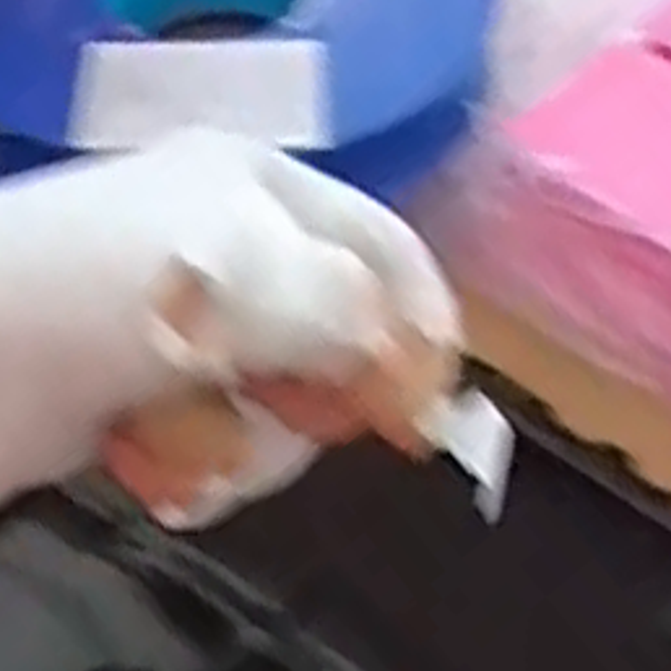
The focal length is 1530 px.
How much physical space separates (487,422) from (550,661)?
20.1 centimetres

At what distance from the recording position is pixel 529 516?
0.504m

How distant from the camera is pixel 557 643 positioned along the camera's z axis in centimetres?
49.9

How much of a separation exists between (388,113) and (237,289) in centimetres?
24.1

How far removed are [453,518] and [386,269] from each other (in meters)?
0.206

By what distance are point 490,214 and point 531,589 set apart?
0.123 meters

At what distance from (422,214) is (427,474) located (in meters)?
0.087

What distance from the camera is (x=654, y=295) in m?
0.479

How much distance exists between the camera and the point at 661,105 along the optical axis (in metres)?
0.547

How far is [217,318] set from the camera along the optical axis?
276mm

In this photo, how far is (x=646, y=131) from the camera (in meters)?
0.535

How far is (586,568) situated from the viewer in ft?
1.644

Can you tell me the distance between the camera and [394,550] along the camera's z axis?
1.662ft

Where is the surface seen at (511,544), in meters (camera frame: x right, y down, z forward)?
(0.056, 0.068, 0.504)

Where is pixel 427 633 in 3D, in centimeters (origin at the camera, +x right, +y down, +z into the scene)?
(3.0, 9.7, 50.5)

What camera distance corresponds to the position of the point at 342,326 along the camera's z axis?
285 millimetres

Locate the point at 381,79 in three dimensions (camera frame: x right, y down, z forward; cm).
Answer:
(1.5, -8.6, 51.6)
